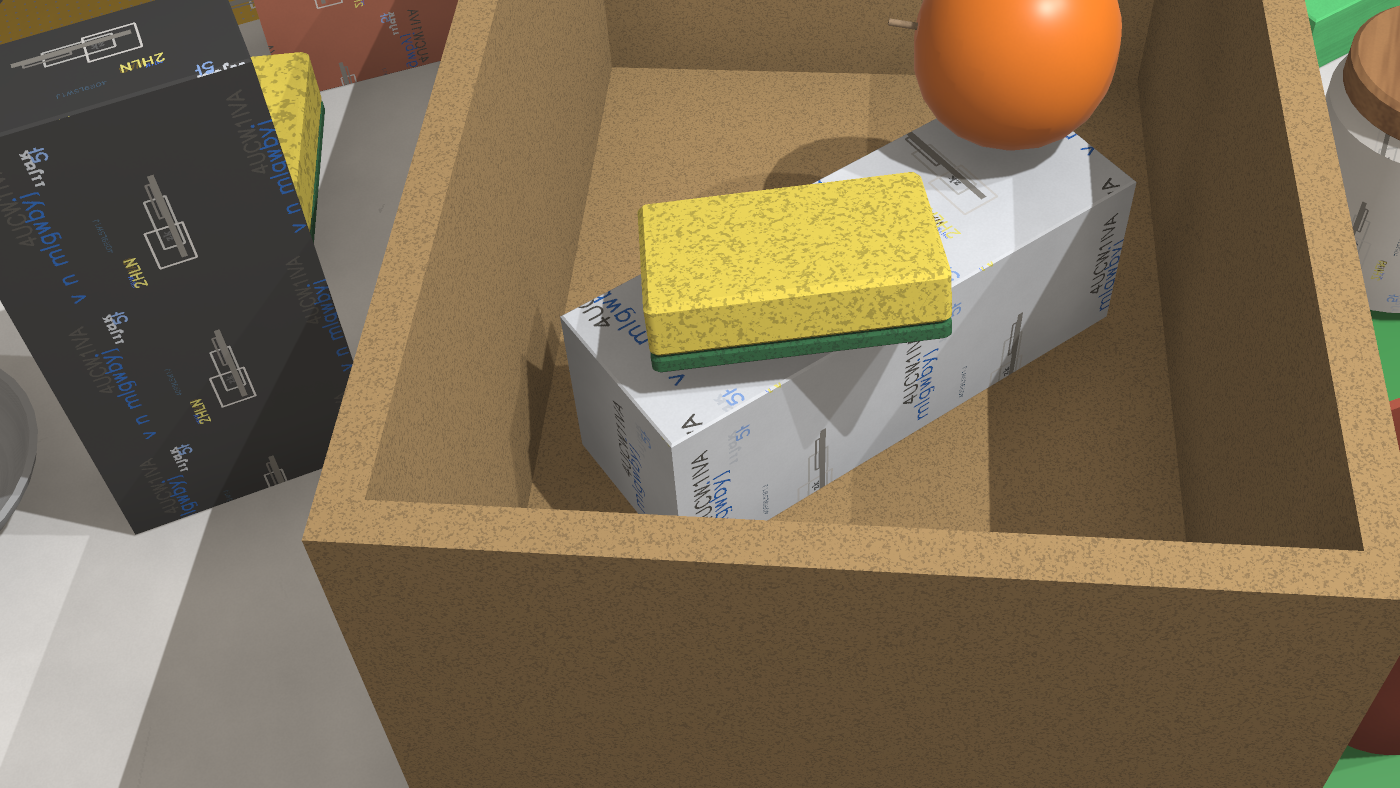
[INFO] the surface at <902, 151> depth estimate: 60cm
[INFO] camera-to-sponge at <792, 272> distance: 51cm
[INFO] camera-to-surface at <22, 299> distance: 50cm
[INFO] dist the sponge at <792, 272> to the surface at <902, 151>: 11cm
